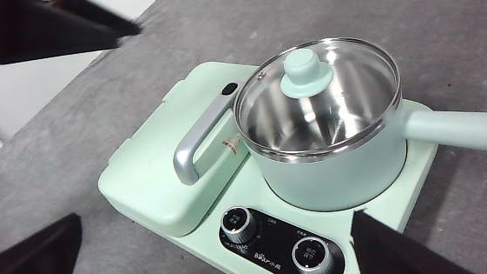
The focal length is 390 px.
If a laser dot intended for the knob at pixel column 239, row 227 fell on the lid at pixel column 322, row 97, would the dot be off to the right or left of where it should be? right
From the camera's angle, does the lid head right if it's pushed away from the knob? yes
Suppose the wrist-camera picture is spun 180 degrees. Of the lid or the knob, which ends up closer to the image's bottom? the lid
